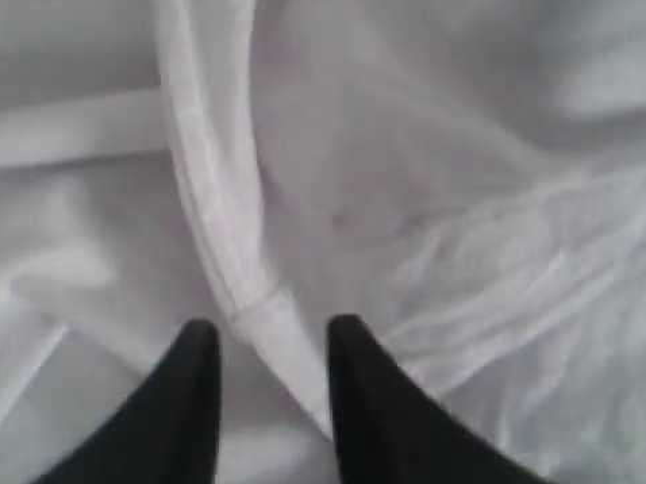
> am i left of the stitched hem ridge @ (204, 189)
nope
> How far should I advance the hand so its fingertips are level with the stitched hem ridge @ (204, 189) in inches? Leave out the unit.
3.9
